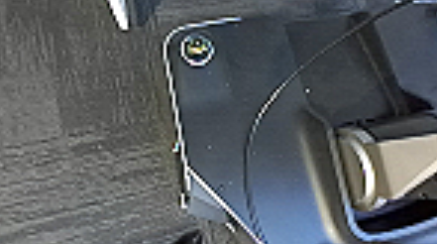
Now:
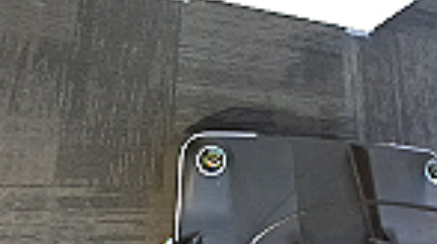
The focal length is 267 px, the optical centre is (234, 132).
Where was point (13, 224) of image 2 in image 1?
[37, 180]
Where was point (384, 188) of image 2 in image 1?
[395, 47]
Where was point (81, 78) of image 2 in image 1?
[59, 28]
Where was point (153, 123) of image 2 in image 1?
[142, 58]
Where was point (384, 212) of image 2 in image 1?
[400, 71]
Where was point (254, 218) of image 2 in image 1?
[256, 98]
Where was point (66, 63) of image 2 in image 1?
[40, 16]
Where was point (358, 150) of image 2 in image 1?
[359, 16]
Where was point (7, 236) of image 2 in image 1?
[35, 191]
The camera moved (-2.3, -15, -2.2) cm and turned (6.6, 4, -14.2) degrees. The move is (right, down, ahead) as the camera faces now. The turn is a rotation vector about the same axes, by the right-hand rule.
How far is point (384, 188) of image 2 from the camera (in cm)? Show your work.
Match in image 1: (395, 47)
Lens distortion: small
With the camera's turn undone = (395, 47) rotated by (-6.6, -4, 14.2) degrees = (379, 119)
Shift in y = 119 - 188 = -69 px
Pixels from centre = 119 - 132 = -13 px
Depth = (focal length × move down - pixels from centre × move ahead) / shift = (267 × (-15) - (-13) × (-2.2)) / (-69) = (-4005 - 28.6) / (-69) = -4033.6 / (-69) = 58.5 cm
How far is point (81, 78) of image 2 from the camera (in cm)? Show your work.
Match in image 1: (59, 28)
Lens distortion: small
With the camera's turn undone = (59, 28) rotated by (-6.6, -4, 14.2) degrees = (68, 17)
Shift in y = 17 - 78 = -61 px
Pixels from centre = 17 - 132 = -115 px
Depth = (focal length × move down - pixels from centre × move ahead) / shift = (267 × (-15) - (-115) × (-2.2)) / (-61) = (-4005 - 253) / (-61) = -4258 / (-61) = 69.8 cm
